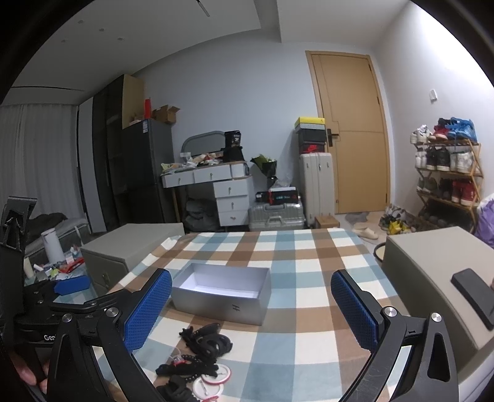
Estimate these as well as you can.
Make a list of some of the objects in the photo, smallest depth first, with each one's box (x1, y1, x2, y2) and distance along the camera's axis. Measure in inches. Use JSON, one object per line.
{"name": "black hair tie", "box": [155, 355, 218, 383], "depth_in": 7.6}
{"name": "gray rectangular box", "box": [171, 263, 271, 325], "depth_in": 14.8}
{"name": "gray rectangular box", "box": [81, 223, 184, 296], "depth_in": 20.0}
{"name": "yellow shoe box", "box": [295, 117, 325, 127], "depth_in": 62.7}
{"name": "silver suitcase", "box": [249, 198, 305, 231], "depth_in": 63.3}
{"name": "black refrigerator", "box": [121, 119, 176, 223], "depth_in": 70.6}

